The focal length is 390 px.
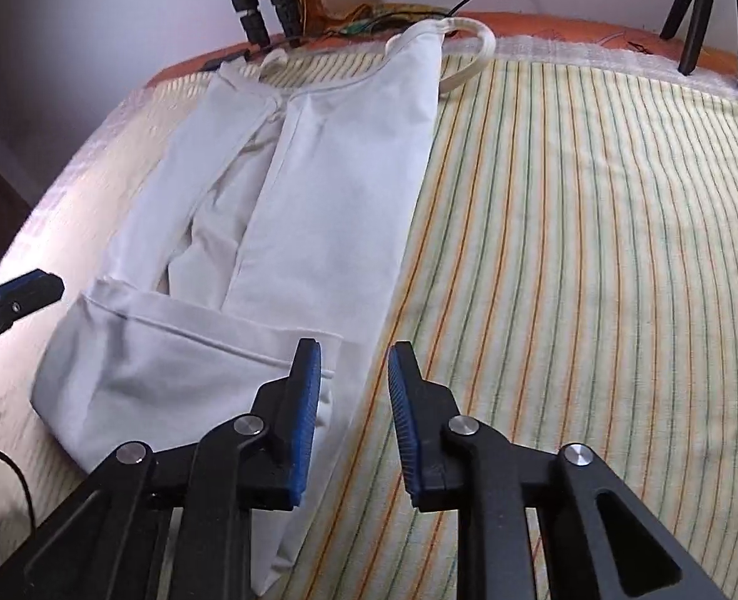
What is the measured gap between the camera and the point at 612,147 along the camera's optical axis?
0.178m

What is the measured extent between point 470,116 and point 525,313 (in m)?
0.136

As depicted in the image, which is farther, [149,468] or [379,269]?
[379,269]

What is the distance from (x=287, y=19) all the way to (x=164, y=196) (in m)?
0.238

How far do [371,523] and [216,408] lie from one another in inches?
3.10

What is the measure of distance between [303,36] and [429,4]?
0.468ft

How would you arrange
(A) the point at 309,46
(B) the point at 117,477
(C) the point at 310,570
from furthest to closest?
(A) the point at 309,46 → (C) the point at 310,570 → (B) the point at 117,477

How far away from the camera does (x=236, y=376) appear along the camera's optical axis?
154 mm

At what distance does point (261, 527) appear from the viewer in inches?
4.92

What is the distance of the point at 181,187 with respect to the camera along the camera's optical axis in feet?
0.794

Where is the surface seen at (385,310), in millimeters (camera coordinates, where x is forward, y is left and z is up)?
(158, -7, -4)

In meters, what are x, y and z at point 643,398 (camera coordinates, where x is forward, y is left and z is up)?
(0.119, -0.107, -0.042)

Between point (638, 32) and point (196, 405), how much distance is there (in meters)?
0.470

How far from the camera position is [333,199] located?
0.647ft

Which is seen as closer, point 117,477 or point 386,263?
point 117,477

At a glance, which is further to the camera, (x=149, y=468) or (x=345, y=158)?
(x=345, y=158)

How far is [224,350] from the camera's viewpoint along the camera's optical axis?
160mm

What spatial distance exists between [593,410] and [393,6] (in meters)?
0.407

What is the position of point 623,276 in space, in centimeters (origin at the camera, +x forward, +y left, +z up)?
(14.3, -11.3, 0.7)

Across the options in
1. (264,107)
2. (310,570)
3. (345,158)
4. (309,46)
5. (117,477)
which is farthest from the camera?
(309,46)

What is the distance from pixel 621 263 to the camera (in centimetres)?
14.7

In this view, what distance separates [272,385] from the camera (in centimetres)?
9.7

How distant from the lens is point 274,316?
0.172 meters
